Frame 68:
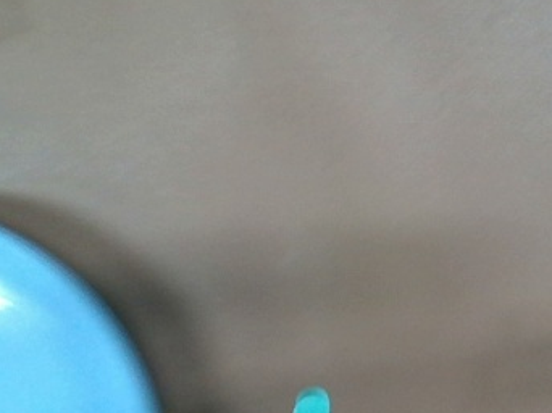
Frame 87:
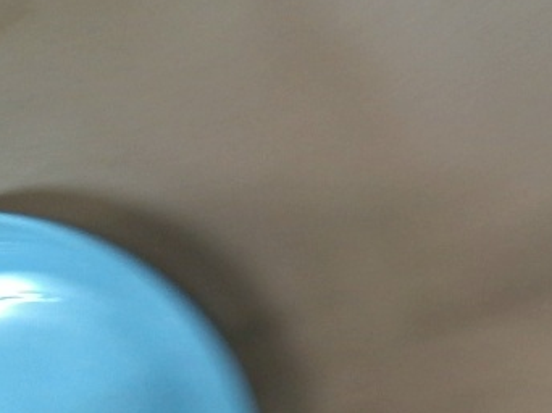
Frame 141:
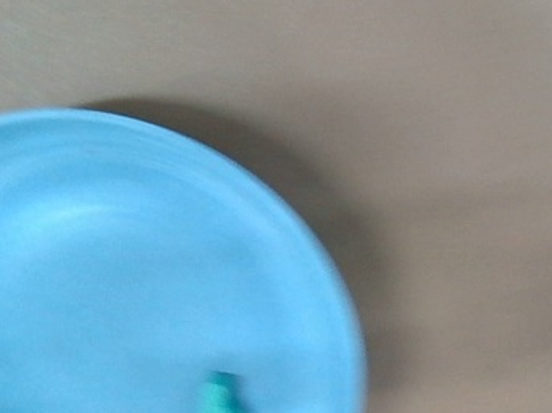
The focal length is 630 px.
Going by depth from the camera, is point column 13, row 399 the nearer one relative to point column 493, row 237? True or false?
false
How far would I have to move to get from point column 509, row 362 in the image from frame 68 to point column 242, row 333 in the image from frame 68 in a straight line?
Estimated: 4.1 in.
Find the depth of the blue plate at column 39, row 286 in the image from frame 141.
Looks like 10.4 in.
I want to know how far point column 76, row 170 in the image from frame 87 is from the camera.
Around 10.1 in.
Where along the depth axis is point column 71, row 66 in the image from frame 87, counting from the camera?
About 9.8 in.
